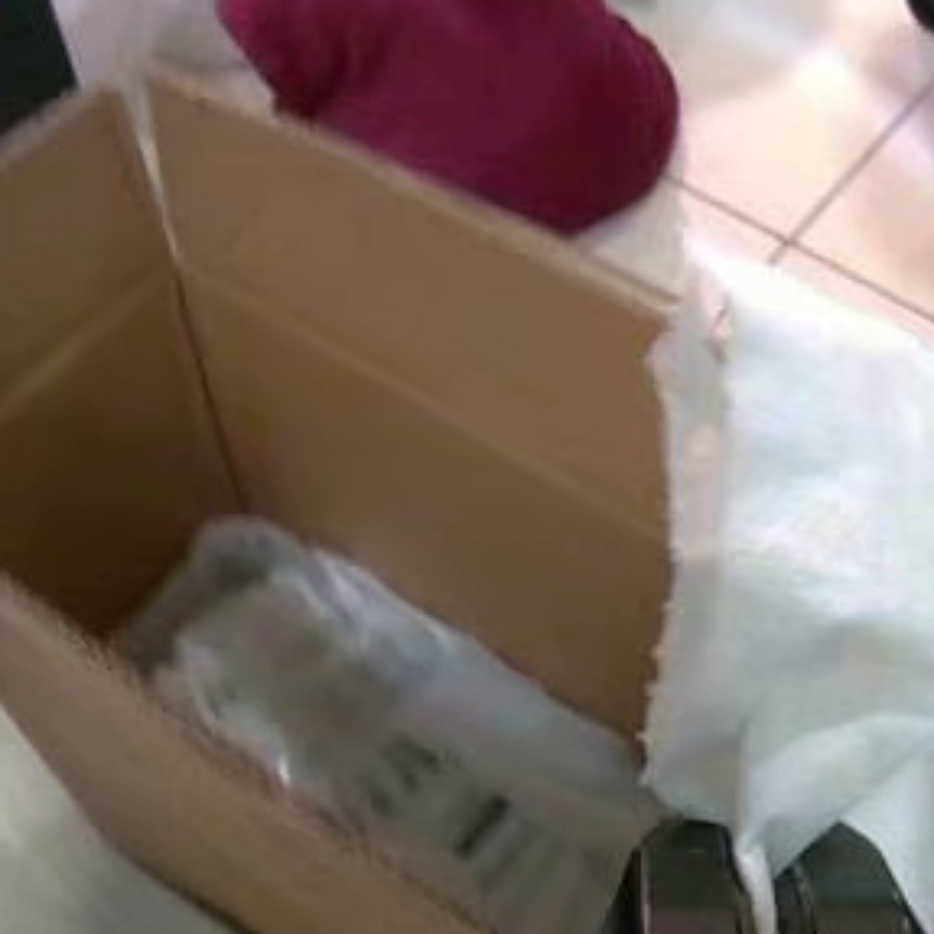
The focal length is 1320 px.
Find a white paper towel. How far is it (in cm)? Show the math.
Position in the image: (821, 603)
Endpoints: (810, 838), (819, 295)
Apparent size = sqrt((819 - 810)^2 + (838 - 295)^2) = 543 px
Physical size ≈ 4.1 cm
Distance from the camera = focal length * physical size / apparent size = 1320 * 4.1 / 543 = 10.0 cm
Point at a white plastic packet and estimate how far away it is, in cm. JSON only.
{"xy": [431, 750], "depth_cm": 61.9}
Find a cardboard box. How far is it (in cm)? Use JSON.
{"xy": [56, 369], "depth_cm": 52.7}
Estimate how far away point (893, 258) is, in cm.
105.6
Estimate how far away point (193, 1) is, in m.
0.959
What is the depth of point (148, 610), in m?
0.669
